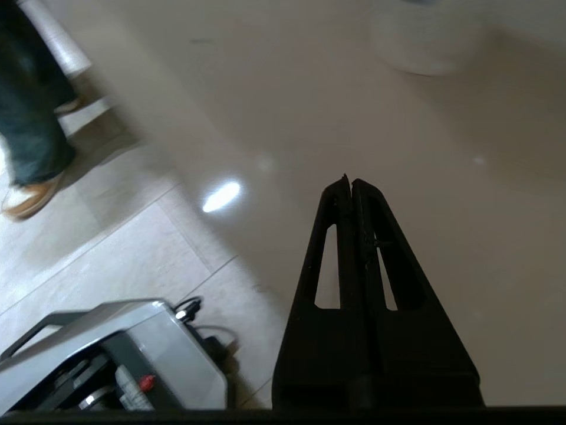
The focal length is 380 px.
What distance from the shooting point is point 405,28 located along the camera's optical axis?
0.665ft

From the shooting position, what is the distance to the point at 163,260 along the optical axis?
1.17m

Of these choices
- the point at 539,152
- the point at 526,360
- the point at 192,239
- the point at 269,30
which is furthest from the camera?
the point at 192,239

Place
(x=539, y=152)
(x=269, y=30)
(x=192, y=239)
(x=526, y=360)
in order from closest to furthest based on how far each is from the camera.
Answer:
(x=526, y=360) < (x=539, y=152) < (x=269, y=30) < (x=192, y=239)

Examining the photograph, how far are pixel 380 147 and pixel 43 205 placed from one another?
1.43 m

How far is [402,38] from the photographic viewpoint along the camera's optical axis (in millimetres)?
201

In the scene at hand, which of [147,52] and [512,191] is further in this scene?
[147,52]

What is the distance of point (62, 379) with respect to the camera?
0.96 metres

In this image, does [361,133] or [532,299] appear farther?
[361,133]

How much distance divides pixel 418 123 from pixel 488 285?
8.2 centimetres

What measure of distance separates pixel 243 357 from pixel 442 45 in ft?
3.08

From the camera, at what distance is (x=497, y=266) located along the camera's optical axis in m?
0.15

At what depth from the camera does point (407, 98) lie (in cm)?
18.8

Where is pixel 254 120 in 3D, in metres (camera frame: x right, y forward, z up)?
(-0.014, 0.192, 0.045)

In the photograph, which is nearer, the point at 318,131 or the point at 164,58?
the point at 318,131

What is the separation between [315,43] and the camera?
0.683 feet

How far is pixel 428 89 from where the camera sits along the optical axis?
0.19 m

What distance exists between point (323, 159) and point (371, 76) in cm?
5.5

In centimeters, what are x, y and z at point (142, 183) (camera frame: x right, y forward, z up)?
(-45.3, 130.4, 9.4)

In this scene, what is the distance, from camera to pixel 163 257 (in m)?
1.18

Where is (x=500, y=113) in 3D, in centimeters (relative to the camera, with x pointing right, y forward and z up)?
(10.8, 18.2, 4.9)

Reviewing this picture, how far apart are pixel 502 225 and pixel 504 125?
0.186 ft

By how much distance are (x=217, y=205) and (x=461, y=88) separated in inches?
5.37
